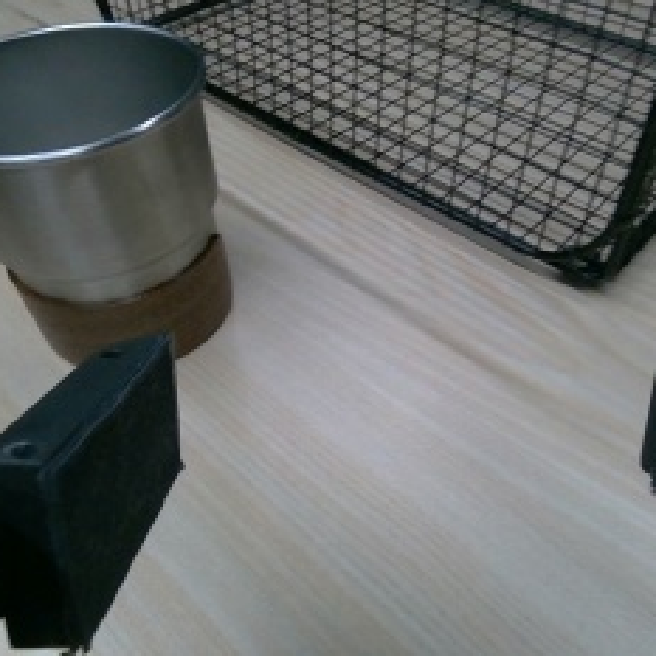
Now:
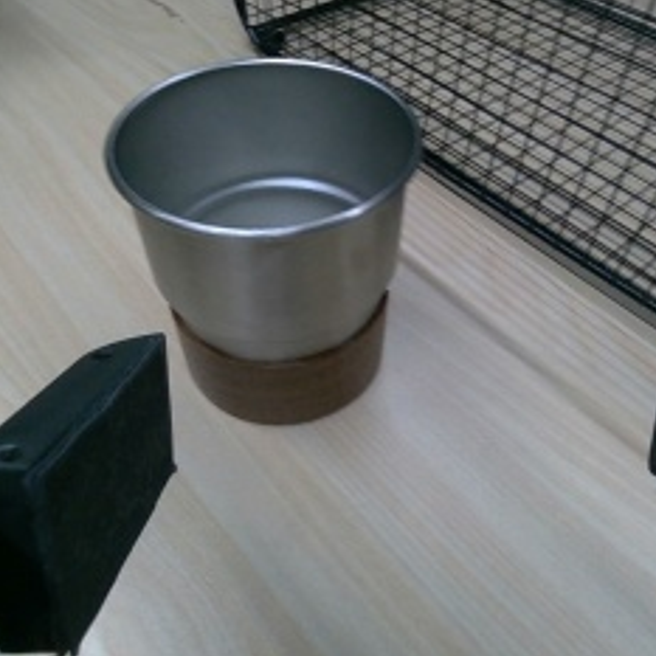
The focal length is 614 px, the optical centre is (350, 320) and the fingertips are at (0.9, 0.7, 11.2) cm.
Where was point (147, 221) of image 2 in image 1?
out of view
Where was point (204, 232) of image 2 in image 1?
[4, 164]
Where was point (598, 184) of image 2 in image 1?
[442, 133]
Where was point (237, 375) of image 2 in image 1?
[73, 322]
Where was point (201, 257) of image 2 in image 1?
[11, 196]
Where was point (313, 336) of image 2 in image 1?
[135, 269]
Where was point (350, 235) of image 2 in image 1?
[147, 152]
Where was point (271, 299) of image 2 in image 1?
[78, 230]
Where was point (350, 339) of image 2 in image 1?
[180, 274]
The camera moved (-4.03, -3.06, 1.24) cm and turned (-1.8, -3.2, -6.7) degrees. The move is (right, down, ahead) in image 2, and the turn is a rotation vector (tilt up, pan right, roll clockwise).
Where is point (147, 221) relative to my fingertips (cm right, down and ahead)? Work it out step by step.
Match in image 1: out of view, so can't triangulate
Depth by eye ≈ 13.5 cm
Right of the camera = (x - centre x) * depth / focal length = (147 - 350) * 13.5 / 614 = -4.5 cm
Down from the camera = (y - centre y) * depth / focal length = (221 - 320) * 13.5 / 614 = -2.2 cm
Offset = (right, down, depth) - fingertips = (-4.5, -2.2, 13.5) - (0.9, 0.7, 11.2) = (-5.4, -2.9, 2.3) cm
Is that point where the fingertips would close? no
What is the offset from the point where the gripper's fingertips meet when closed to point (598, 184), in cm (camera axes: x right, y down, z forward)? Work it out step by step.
Match in image 1: (442, 133)
Lens distortion: small
With the camera's turn undone = (442, 133) rotated by (1.8, 3.2, 6.7) degrees = (501, 124)
Parallax in x = 501 - 598 = -97 px
Pixels from centre = 501 - 350 = 151 px
Depth = (focal length * move right - pixels from centre * move ahead) / parallax = (614 * (-4.03) - 151 * 1.24) / (-97) = (-2474.42 - 187.24) / (-97) = -2661.66 / (-97) = 27.4 cm
Right of the camera = (x - centre x) * depth / focal length = (598 - 350) * 27.4 / 614 = 11.1 cm
Down from the camera = (y - centre y) * depth / focal length = (184 - 320) * 27.4 / 614 = -6.1 cm
Offset = (right, down, depth) - fingertips = (11.1, -6.1, 27.4) - (0.9, 0.7, 11.2) = (10.2, -6.8, 16.2) cm
Is that point where the fingertips would close? no
